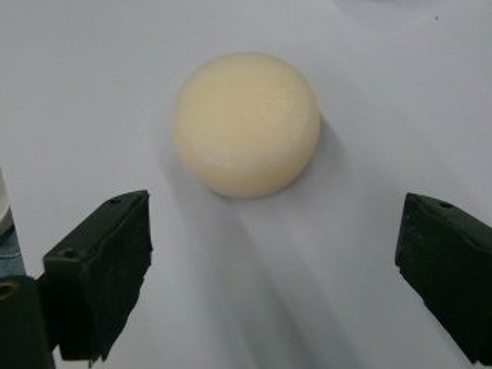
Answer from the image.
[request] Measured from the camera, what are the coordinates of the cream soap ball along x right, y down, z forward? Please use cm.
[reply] (0.2, -2.8, 13.6)
